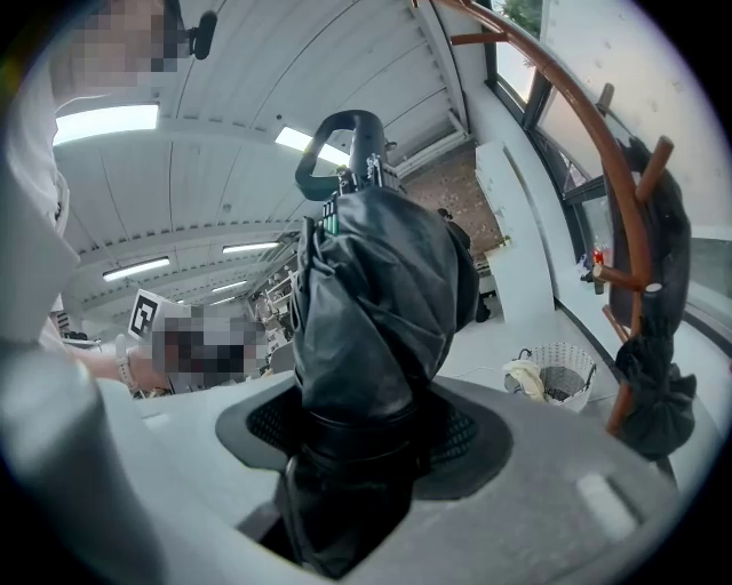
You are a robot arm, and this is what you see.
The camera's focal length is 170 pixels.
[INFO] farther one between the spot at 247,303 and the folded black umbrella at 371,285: the spot at 247,303
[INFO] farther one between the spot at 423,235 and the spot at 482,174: the spot at 482,174
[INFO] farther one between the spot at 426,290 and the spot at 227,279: the spot at 227,279
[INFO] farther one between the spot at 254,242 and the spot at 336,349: the spot at 254,242
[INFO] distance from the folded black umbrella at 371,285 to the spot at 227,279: 506 cm
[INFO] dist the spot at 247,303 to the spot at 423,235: 502 cm
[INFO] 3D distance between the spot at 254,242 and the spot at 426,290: 406 cm
